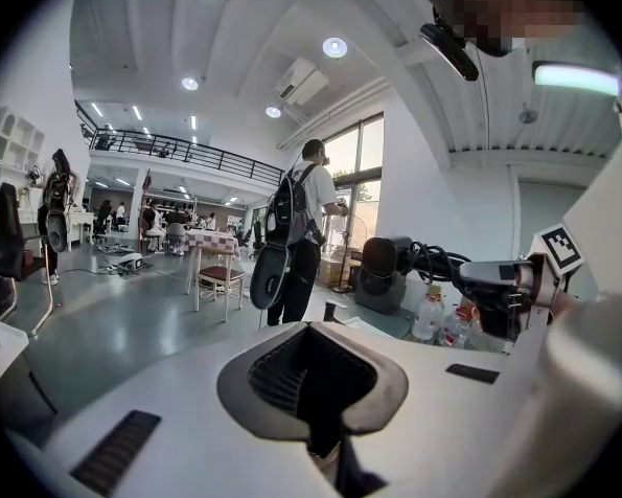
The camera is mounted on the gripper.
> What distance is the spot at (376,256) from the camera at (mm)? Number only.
242
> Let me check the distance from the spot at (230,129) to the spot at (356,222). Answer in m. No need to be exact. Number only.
5.72
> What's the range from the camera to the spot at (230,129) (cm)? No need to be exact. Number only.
464
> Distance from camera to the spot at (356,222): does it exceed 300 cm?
yes
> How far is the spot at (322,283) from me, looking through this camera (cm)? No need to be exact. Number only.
324
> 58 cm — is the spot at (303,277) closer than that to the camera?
no
